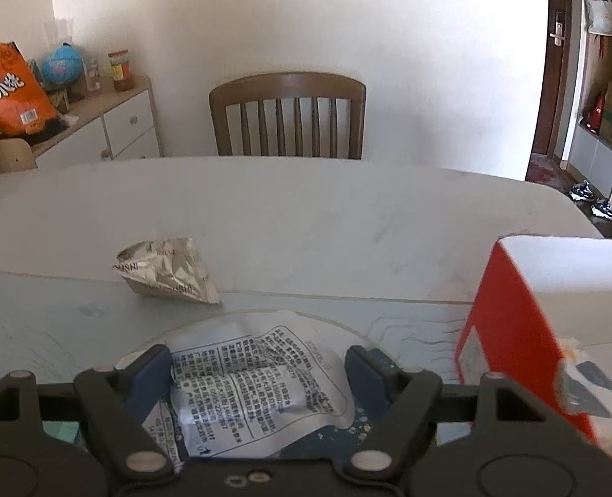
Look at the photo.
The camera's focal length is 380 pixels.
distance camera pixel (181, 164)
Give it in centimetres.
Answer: About 55.3 centimetres.
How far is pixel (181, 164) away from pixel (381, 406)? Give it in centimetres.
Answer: About 52.6 centimetres.
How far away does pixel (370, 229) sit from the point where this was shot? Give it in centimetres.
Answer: About 40.4 centimetres.
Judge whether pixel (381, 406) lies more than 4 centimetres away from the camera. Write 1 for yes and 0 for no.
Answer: 1
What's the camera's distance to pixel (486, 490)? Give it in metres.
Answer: About 0.045 metres.
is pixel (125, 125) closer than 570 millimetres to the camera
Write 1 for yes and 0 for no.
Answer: 0
